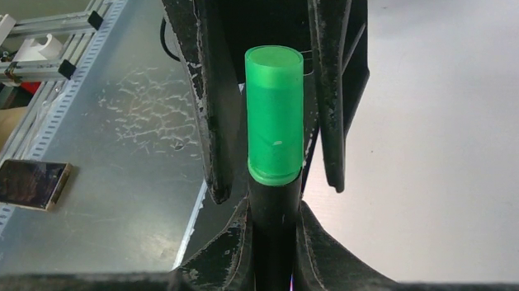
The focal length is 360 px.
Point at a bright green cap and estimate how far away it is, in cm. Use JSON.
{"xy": [272, 62], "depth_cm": 8.6}
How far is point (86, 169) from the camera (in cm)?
53.6
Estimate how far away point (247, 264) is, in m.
0.084
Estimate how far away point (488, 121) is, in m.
0.364
